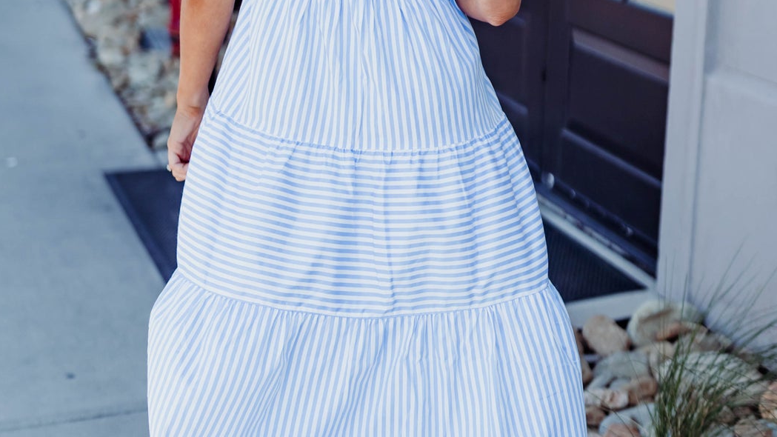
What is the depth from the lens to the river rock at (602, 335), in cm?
331.2
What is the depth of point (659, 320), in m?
3.33
